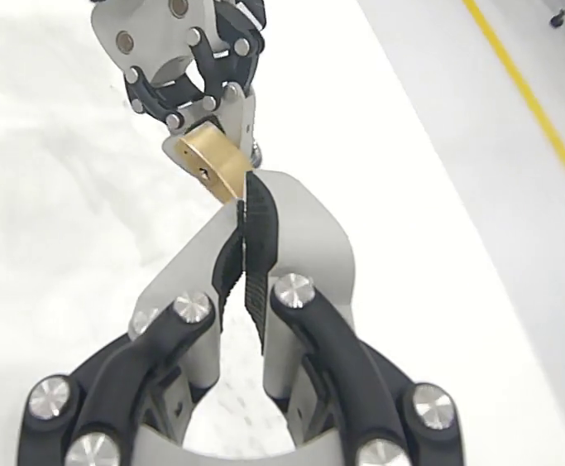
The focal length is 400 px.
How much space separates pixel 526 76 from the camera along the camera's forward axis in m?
2.050

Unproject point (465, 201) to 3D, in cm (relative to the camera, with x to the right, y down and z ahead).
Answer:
(69.9, -12.9, 158.1)

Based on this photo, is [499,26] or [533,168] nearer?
[533,168]

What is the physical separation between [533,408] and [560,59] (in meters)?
2.492

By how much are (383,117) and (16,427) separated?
46.5 cm

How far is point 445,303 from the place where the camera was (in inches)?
16.41

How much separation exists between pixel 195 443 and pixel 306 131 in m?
0.311

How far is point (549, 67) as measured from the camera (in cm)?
215.4

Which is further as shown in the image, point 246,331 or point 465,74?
point 465,74

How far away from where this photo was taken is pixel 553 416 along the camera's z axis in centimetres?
42.0

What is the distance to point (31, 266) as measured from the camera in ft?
0.957

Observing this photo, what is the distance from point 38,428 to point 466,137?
190.8 centimetres

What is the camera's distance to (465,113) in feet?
5.843

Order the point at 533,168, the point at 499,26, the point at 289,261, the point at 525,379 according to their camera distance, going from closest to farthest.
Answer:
1. the point at 289,261
2. the point at 525,379
3. the point at 533,168
4. the point at 499,26

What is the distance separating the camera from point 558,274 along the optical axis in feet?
5.310

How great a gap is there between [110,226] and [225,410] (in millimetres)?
174

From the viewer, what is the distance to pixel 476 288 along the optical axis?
438mm

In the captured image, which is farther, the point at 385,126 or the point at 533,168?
the point at 533,168

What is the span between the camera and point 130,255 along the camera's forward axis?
12.66 inches

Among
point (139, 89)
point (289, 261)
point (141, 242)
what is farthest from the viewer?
point (141, 242)

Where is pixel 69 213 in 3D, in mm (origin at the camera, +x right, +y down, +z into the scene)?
(-177, -17, 314)

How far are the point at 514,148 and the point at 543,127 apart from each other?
281mm

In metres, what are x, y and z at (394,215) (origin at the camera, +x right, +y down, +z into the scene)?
(0.119, -0.021, 0.430)
